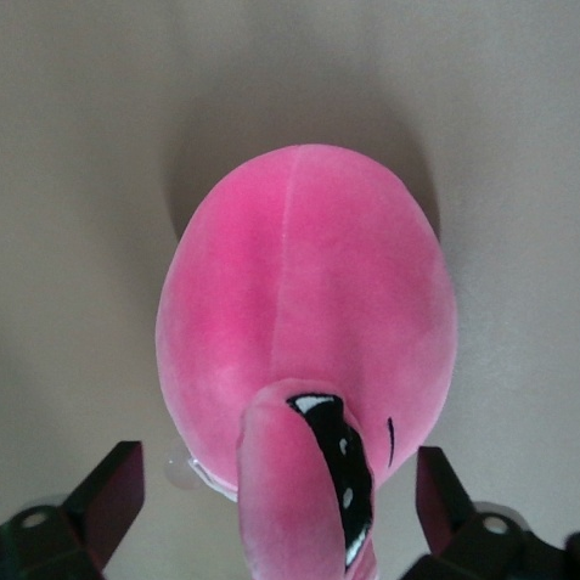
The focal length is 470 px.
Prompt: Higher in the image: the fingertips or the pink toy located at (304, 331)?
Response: the pink toy located at (304, 331)

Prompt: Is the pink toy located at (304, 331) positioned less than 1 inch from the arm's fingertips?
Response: nope

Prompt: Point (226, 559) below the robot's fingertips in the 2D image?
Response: yep

